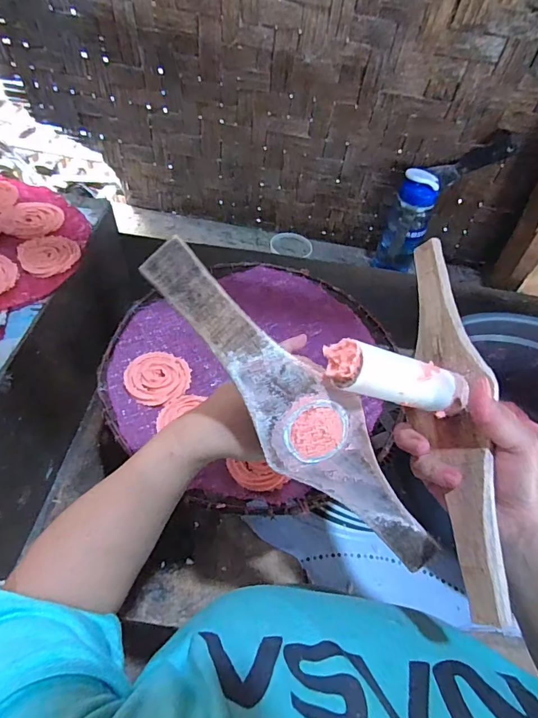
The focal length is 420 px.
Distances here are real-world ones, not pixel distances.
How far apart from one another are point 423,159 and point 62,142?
32.68 inches

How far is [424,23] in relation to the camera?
0.580 meters

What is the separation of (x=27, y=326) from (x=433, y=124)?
682mm

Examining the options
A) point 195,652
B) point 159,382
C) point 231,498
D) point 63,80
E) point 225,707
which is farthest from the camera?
point 63,80

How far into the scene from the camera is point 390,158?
74.5 centimetres

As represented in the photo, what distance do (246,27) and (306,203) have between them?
307 mm

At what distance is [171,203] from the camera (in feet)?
2.997

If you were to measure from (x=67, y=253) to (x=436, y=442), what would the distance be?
0.548m

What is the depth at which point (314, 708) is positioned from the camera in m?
0.235

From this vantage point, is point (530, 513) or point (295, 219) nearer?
point (530, 513)

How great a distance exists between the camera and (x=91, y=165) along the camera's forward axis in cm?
97.7

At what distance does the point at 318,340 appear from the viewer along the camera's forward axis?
592mm

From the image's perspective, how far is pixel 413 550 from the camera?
12.62 inches

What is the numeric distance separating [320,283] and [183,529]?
0.422m

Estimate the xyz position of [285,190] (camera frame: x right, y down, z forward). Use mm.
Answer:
(33, -332, 833)

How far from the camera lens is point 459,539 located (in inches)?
11.17

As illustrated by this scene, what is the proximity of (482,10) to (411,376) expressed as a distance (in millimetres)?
584

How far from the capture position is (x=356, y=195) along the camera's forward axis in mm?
817

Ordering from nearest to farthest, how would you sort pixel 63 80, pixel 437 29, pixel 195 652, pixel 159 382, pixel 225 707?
pixel 225 707, pixel 195 652, pixel 159 382, pixel 437 29, pixel 63 80

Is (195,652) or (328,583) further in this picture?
(328,583)

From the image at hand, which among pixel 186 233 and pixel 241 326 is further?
pixel 186 233

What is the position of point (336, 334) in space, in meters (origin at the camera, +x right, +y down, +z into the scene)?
(0.095, -0.034, 0.596)

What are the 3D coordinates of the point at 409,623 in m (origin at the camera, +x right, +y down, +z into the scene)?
(0.107, 0.203, 0.325)
